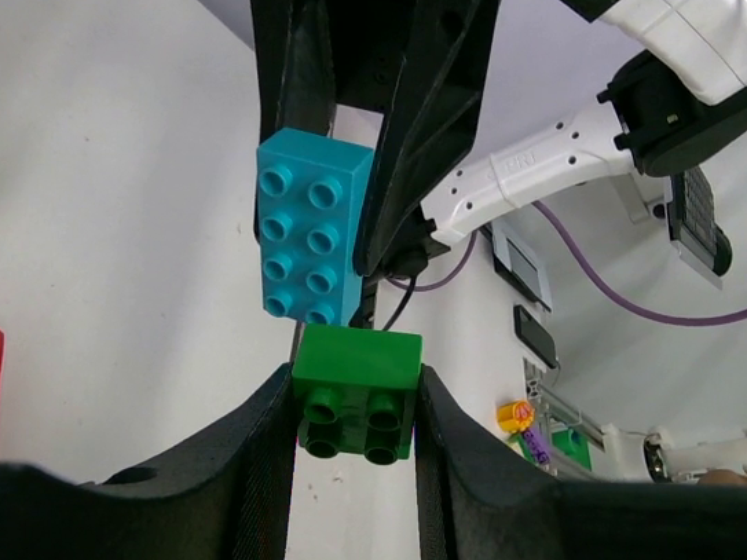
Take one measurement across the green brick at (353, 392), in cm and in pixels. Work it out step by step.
Real size ≈ 3.3 cm
Opposite edges: (347, 452), (361, 329)
Size in pixels = √((361 − 347)² + (452 − 329)²) = 124 px
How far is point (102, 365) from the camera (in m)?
0.398
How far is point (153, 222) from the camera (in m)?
0.475
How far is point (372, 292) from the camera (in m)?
0.694
